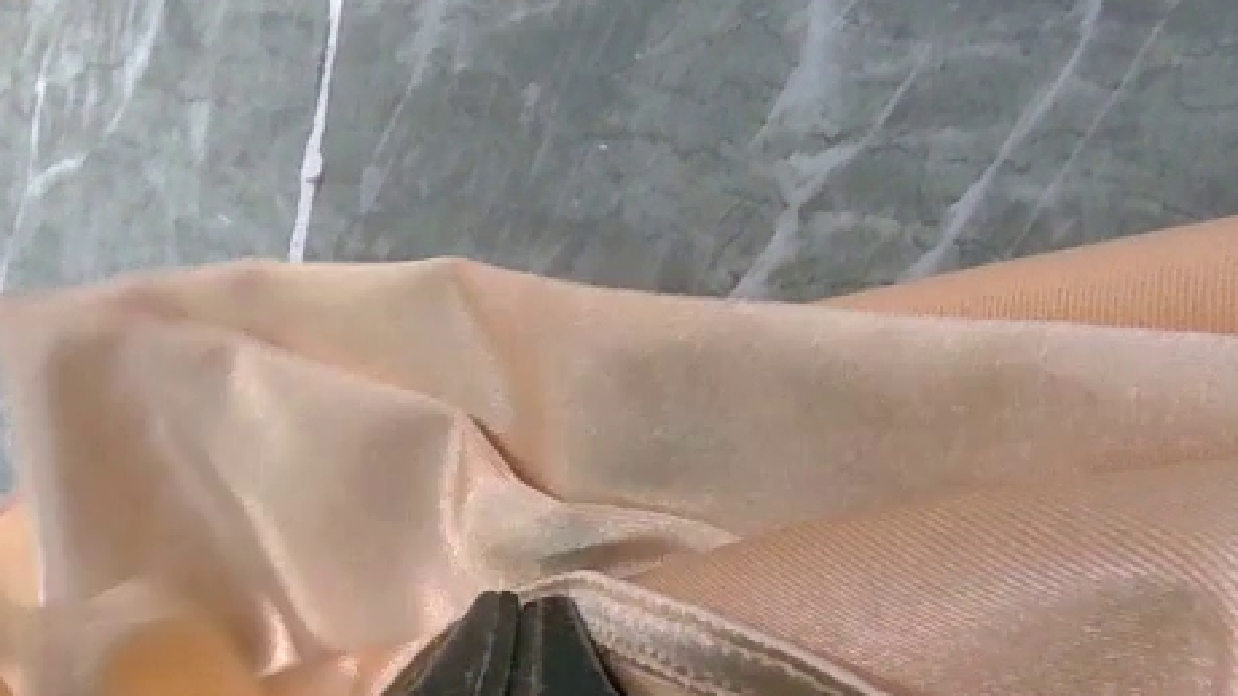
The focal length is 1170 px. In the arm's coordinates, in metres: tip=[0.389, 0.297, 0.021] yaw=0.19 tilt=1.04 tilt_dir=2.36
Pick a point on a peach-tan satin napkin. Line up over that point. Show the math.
Peach-tan satin napkin: at (1191, 511)
Spot straight below the gripper: (592, 607)
Gap right in the picture ≈ 0.075 m
Gap up in the picture ≈ 0.018 m
Picture right, in the arm's axes = (cos(yaw), sin(yaw)) = (cos(0.19), sin(0.19)) = (0.982, 0.189)
Picture up, in the arm's axes = (-sin(yaw), cos(yaw)) = (-0.189, 0.982)
Move = gap right × picture right + gap up × picture up = 0.075 × (0.982, 0.189) + 0.018 × (-0.189, 0.982) = (0.070, 0.032) m
Target = tip + move = (0.389, 0.297) + (0.070, 0.032) = (0.459, 0.329) m
Length of the move = √(0.070² + 0.032²) = 0.077 m
Lined up before moving (within 0.02 m)? 0.077 ≥ 0.02, so no
